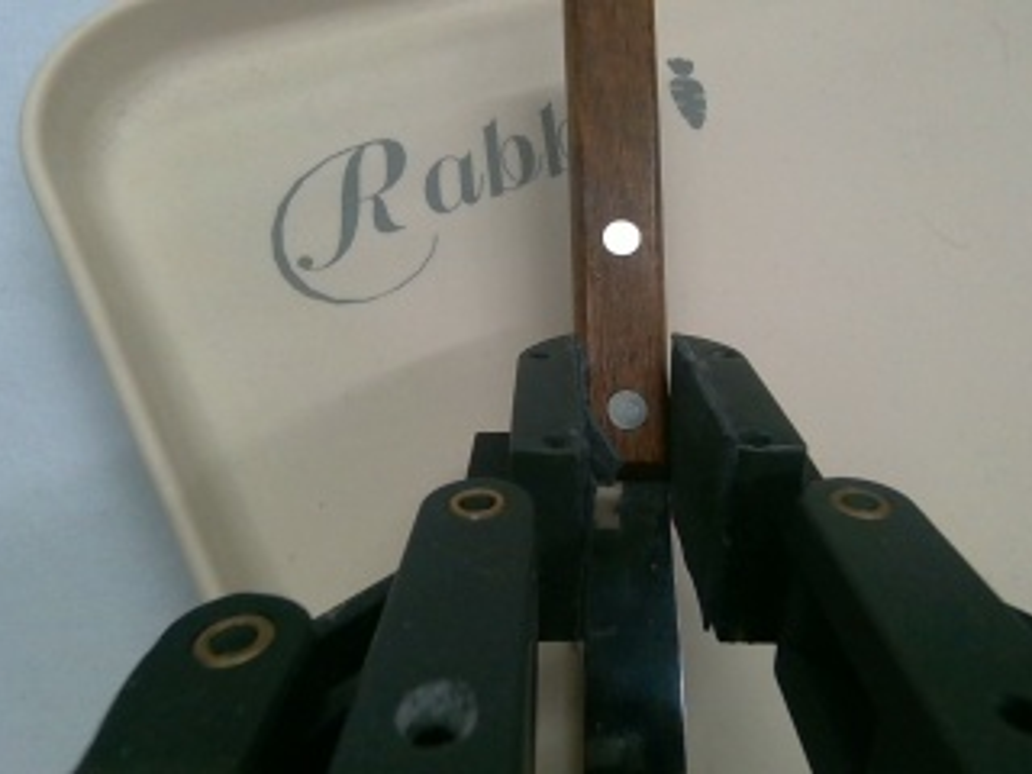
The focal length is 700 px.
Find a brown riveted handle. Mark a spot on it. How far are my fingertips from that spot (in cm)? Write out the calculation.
Where the fingertips would meet: pixel (618, 427), depth ≈ 11.2 cm
Brown riveted handle: pixel (604, 288), depth ≈ 10.0 cm
Forward = object depth - fingertip depth = 10.0 - 11.2 = -1.2 cm
Right of the fingertips ≈ -0.3 cm
Down from the fingertips ≈ -2.1 cm
Straight-line distance = √(forward² + right² + down²) = √((-1.2)² + (-0.3)² + (-2.1)²) = 2.4 cm
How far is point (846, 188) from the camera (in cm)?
15.5
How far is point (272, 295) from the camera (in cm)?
12.0
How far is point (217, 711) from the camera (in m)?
0.052
